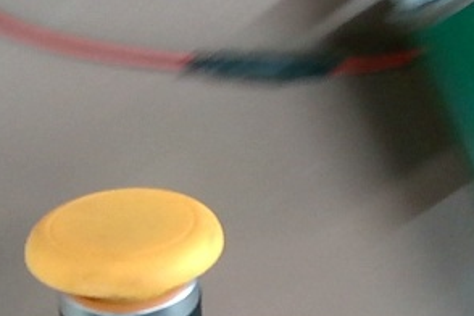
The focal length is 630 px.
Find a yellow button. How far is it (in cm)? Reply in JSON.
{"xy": [131, 244], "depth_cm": 12.3}
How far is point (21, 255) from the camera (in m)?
0.258
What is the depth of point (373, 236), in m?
0.285
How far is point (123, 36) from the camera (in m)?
0.239
